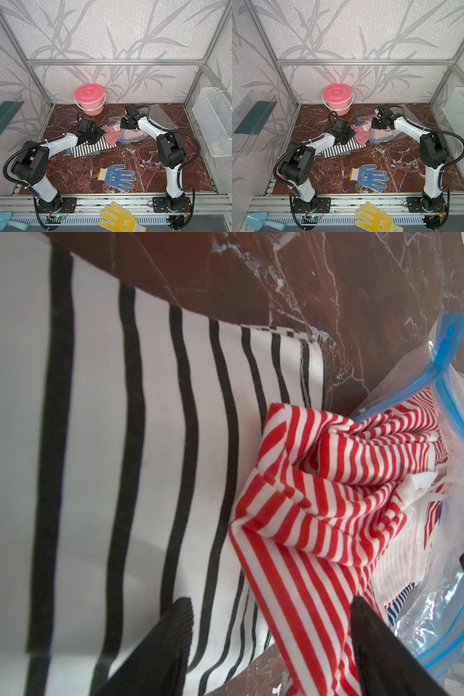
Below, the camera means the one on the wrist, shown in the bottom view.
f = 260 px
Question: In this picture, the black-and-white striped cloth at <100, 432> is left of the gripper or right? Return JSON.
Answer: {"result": "left"}

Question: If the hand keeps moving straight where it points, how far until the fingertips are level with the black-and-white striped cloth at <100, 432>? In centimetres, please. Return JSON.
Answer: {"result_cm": 0.5}

